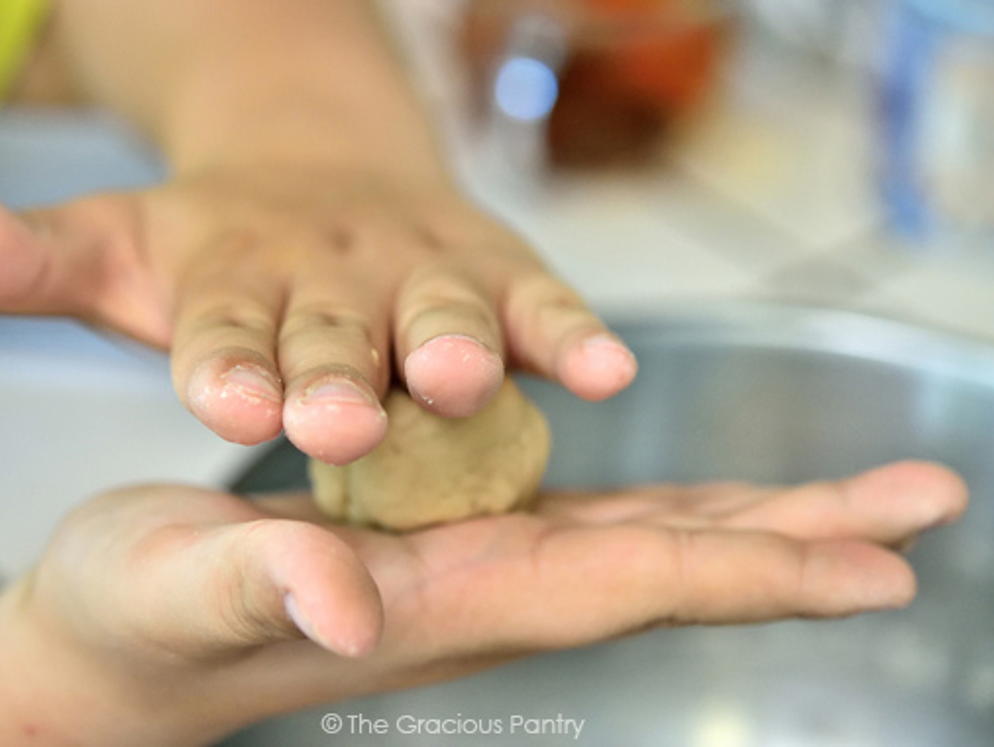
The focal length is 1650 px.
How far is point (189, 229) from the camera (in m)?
0.246
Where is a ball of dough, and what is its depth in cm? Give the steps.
Pixel: (441, 464)
Edges: (315, 498), (549, 437)
Size in the image = sqrt((549 - 315)^2 + (498 - 437)^2) = 242 px
Physical size: about 3.3 cm
Depth = focal length * physical size / size in the image = 1650 * 3.3 / 242 = 22.5 cm
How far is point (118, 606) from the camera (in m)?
0.193
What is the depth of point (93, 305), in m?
0.236
